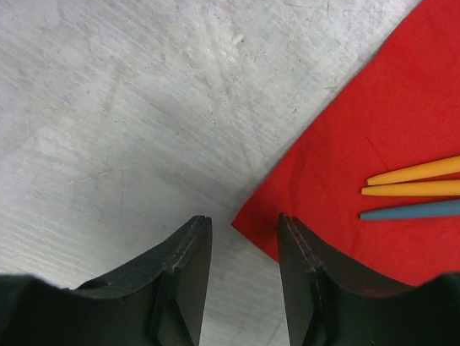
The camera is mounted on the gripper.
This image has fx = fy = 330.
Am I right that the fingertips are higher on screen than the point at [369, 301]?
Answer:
yes
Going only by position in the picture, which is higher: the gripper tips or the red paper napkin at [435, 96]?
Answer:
the red paper napkin at [435, 96]
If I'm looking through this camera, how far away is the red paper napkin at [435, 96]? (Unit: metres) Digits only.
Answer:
0.161
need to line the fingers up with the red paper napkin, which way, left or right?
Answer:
right
